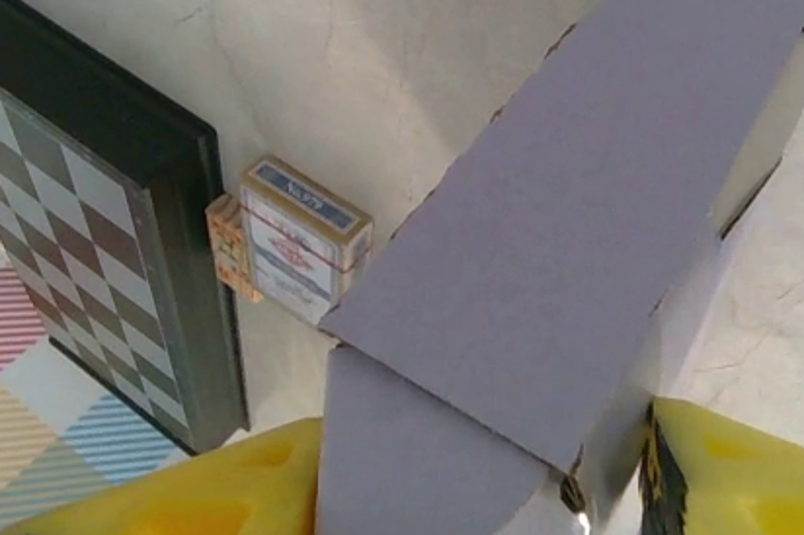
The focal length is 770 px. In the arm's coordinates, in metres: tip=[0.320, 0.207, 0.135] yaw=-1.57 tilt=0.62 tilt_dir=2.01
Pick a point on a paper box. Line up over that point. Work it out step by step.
Paper box: at (492, 383)
Spot straight below the gripper: (789, 11)
Gap right in the picture ≈ 0.002 m
Gap up in the picture ≈ 0.019 m, after correcting for the viewing angle (in raw pixels, the point is below the landing spot)
Picture right, in the arm's axes = (cos(yaw), sin(yaw)) = (cos(-1.57), sin(-1.57)) = (0.001, -1.000)
Picture up, in the arm's axes = (-sin(yaw), cos(yaw)) = (1.000, 0.001)
Move = gap right × picture right + gap up × picture up = 0.002 × (0.001, -1.000) + 0.019 × (1.000, 0.001) = (0.019, -0.002) m
Target = tip + move = (0.320, 0.207) + (0.019, -0.002) = (0.339, 0.205) m
Length of the move = √(0.019² + (-0.002)²) = 0.019 m
Already lined up (within 0.02 m)? 0.019 < 0.02, so yes
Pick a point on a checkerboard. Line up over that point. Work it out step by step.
Checkerboard: at (57, 207)
Spot straight below the gripper: (789, 11)
Gap right in the picture ≈ -0.326 m
Gap up in the picture ≈ -0.192 m
Picture right, in the arm's axes = (cos(yaw), sin(yaw)) = (cos(-1.57), sin(-1.57)) = (0.001, -1.000)
Picture up, in the arm's axes = (-sin(yaw), cos(yaw)) = (1.000, 0.001)
Move = gap right × picture right + gap up × picture up = -0.326 × (0.001, -1.000) + (-0.192) × (1.000, 0.001) = (-0.192, 0.326) m
Target = tip + move = (0.320, 0.207) + (-0.192, 0.326) = (0.128, 0.533) m
Length of the move = √((-0.192)² + 0.326²) = 0.378 m
Already lined up (within 0.02 m)? 0.378 ≥ 0.02, so no
